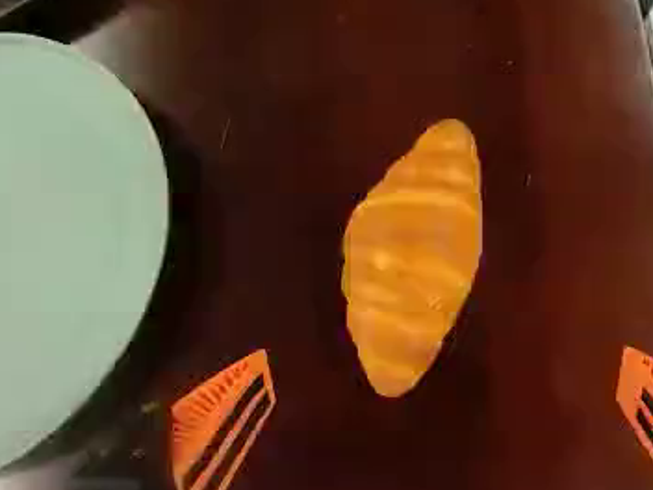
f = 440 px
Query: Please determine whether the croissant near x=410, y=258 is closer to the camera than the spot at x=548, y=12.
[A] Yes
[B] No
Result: A
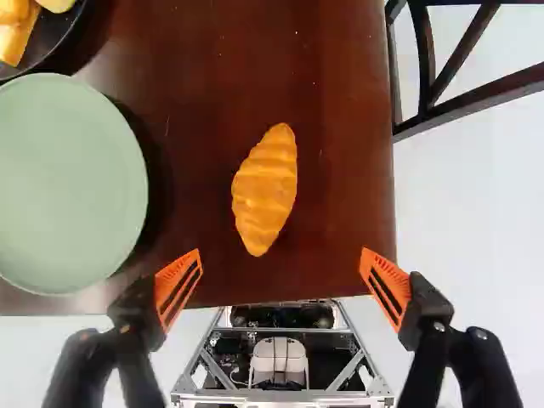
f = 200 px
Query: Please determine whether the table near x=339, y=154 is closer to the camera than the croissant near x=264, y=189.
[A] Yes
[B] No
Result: B
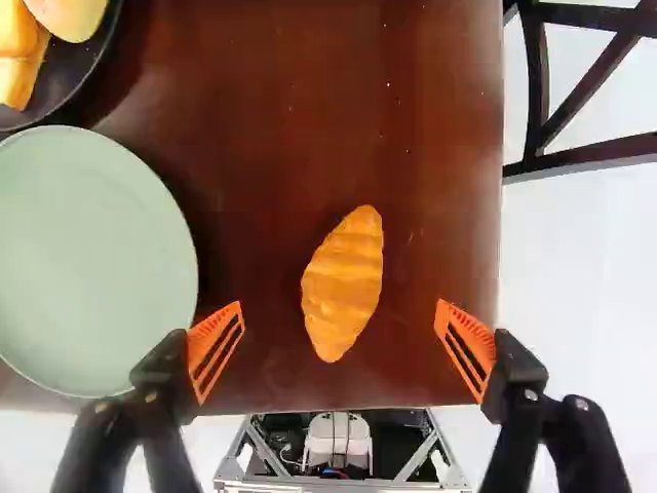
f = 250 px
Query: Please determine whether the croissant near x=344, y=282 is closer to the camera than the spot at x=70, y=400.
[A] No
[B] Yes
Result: B
